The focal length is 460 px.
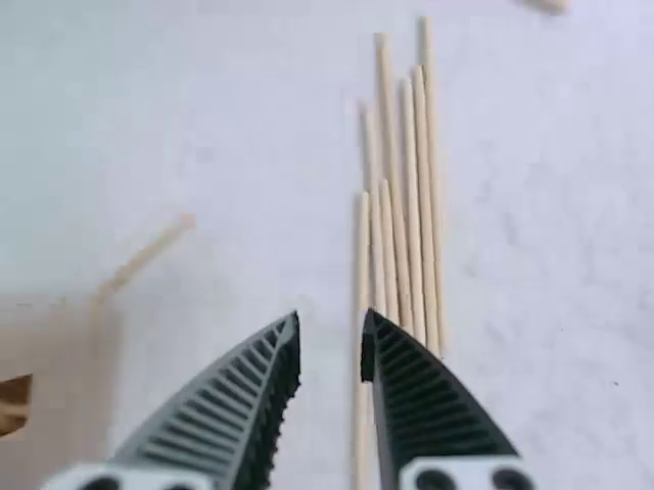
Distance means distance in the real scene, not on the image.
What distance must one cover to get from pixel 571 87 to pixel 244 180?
7.02 inches

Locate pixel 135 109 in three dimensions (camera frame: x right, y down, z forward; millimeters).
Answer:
(-105, -76, 270)

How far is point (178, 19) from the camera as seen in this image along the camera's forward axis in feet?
0.903

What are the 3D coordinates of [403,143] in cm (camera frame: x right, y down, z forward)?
(4.7, -5.3, 25.4)

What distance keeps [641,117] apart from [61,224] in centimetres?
31.7

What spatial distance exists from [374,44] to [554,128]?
105mm

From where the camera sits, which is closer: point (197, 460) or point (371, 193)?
point (197, 460)

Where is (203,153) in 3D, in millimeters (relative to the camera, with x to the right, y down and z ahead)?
(-64, -49, 262)

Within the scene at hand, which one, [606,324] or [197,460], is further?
[606,324]

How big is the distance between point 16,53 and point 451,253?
0.912 feet

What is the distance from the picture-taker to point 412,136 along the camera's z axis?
251 millimetres

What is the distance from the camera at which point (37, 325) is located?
26.6cm

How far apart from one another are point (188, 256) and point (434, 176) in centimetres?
14.2

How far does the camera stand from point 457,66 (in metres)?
0.248

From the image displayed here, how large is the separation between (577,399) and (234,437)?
0.206 m

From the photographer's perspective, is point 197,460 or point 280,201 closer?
point 197,460

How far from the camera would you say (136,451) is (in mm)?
85

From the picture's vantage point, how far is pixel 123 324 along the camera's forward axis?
0.261 m

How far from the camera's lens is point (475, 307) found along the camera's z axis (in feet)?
0.780

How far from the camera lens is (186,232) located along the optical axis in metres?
0.260

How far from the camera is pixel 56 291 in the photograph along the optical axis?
0.875 feet
